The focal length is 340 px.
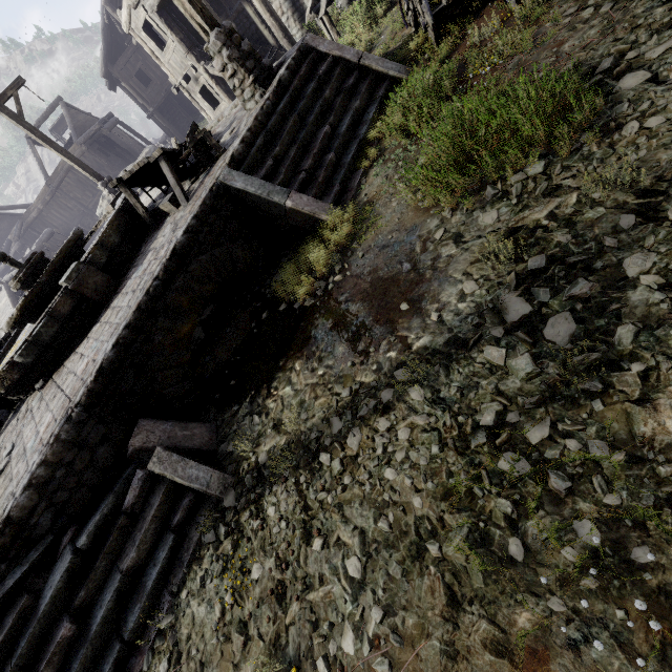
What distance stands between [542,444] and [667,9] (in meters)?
4.75

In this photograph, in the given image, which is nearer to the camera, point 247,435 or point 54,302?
point 247,435

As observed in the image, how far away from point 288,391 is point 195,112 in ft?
115

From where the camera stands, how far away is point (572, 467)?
221cm

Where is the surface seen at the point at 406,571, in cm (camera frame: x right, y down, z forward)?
(53, 177, 253)

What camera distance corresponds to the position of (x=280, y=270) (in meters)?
5.76

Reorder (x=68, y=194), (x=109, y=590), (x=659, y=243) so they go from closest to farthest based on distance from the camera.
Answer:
(x=659, y=243) < (x=109, y=590) < (x=68, y=194)

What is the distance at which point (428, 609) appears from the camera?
7.65 ft

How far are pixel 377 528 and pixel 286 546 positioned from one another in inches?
40.9

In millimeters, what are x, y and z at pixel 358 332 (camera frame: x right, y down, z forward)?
(275, -45, 4098)

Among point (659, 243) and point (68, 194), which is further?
point (68, 194)

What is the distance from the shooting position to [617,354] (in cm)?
235

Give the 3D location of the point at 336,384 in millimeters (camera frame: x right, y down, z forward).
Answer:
(6, 568, 3910)

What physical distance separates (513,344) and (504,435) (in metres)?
0.78

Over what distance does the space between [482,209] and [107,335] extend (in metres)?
5.91

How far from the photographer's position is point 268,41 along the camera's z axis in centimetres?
1489

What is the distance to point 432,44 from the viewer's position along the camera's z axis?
22.1 ft

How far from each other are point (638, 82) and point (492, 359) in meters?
3.16

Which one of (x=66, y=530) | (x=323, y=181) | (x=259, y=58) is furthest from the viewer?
(x=259, y=58)

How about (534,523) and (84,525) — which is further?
(84,525)

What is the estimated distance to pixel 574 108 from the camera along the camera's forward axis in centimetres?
336

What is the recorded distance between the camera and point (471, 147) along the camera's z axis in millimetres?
3893

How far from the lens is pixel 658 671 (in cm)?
164
